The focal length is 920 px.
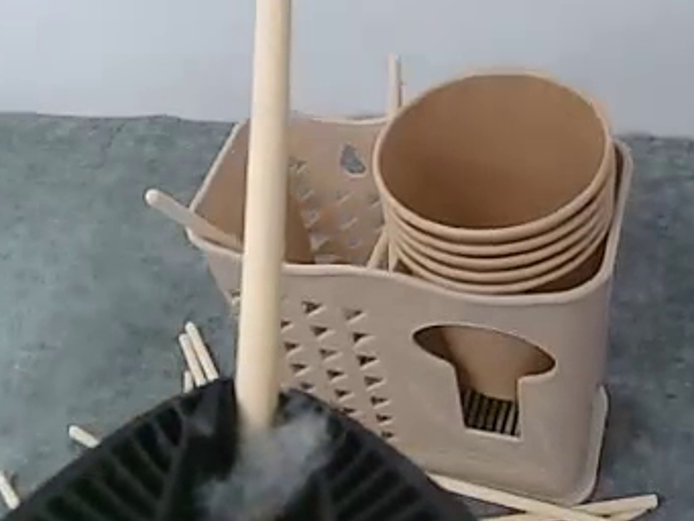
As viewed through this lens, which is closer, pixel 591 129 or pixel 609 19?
pixel 591 129

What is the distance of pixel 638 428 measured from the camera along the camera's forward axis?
0.414 metres

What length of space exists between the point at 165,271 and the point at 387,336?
23.3 cm

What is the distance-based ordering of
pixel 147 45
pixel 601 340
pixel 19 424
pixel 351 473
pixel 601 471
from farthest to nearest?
pixel 147 45
pixel 19 424
pixel 601 471
pixel 601 340
pixel 351 473

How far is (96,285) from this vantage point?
530 mm

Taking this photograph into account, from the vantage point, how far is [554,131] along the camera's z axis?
312 millimetres

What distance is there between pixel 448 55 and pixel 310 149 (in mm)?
184

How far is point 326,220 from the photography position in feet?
1.312

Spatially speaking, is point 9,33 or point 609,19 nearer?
point 609,19

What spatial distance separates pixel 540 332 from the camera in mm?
296

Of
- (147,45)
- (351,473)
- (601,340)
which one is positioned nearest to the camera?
(351,473)

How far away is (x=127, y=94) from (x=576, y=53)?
0.291 meters

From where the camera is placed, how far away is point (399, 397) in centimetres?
36.2

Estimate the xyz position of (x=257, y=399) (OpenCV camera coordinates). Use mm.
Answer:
(-12, 19, 123)

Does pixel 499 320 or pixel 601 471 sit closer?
pixel 499 320

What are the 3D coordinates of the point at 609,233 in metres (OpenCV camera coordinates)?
(0.083, -0.009, 0.292)

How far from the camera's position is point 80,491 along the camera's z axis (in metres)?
0.099

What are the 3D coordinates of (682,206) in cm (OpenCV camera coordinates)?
(17.6, -2.8, 48.8)

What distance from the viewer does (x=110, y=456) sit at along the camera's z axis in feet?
0.345

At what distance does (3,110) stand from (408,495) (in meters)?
0.623

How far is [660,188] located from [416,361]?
0.756 ft

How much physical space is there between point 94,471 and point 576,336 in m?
0.223

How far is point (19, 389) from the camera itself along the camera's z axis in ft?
1.614
